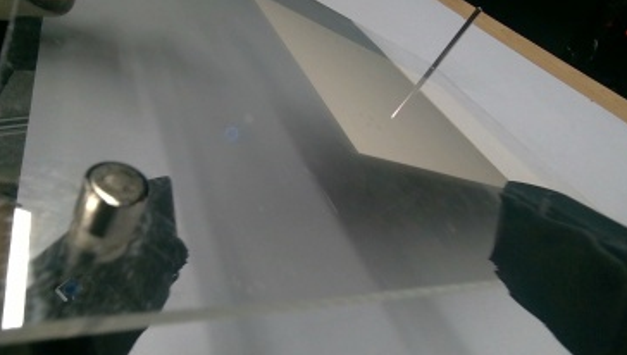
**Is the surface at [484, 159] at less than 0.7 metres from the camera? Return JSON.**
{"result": true}

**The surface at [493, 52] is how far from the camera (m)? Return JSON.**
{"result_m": 0.443}

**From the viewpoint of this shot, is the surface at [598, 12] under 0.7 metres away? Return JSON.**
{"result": false}

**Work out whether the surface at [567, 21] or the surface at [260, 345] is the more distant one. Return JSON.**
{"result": "surface at [567, 21]"}

